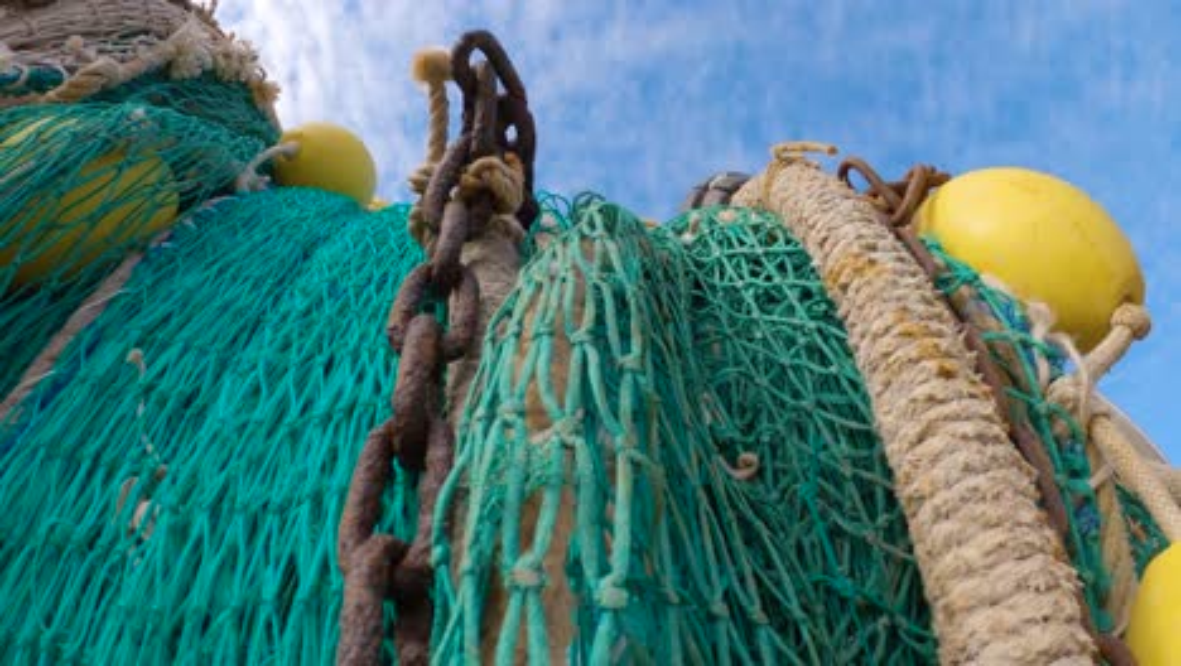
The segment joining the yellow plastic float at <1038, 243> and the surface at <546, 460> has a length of 78 cm.
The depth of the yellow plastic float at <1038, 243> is 192 cm.
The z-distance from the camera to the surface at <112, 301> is 207 cm.
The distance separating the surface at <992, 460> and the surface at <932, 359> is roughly 14 cm.
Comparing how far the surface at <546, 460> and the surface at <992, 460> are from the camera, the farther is the surface at <992, 460>.
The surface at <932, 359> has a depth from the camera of 172 cm.
